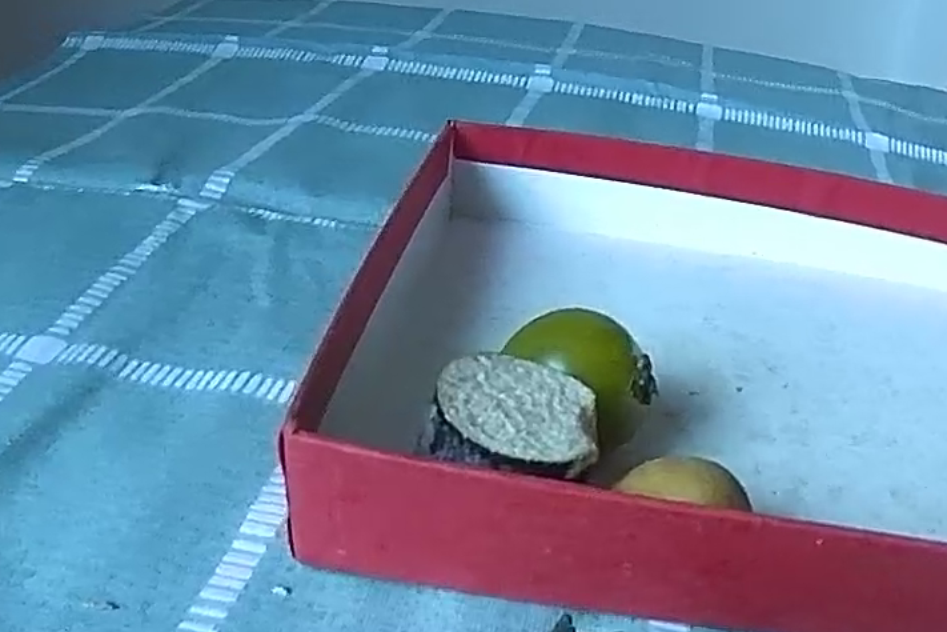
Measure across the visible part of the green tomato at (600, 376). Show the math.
True size ≈ 3.2 cm
Edge pixels: (539, 316), (643, 418)
Apparent size = √((643 - 539)² + (418 - 316)²) = 146 px
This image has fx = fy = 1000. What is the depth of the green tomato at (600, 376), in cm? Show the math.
Depth = focal length · true size / apparent size = 1000 · 3.2 / 146 = 21.9 cm
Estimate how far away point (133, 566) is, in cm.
19.4
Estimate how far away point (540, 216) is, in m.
0.33
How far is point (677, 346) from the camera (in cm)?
27.8
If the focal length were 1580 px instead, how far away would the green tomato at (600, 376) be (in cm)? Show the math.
Depth = focal length · true size / apparent size = 1580 · 3.2 / 146 = 34.6 cm
